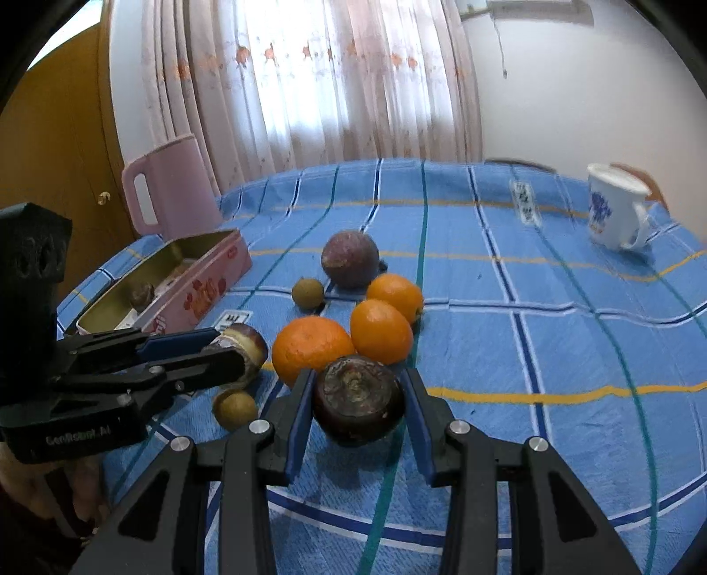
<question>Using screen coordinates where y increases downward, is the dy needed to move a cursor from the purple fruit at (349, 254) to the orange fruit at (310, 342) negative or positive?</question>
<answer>Positive</answer>
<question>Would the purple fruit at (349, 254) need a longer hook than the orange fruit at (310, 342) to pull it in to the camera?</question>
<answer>Yes</answer>
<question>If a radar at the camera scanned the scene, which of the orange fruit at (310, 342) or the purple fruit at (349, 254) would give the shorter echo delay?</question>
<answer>The orange fruit</answer>
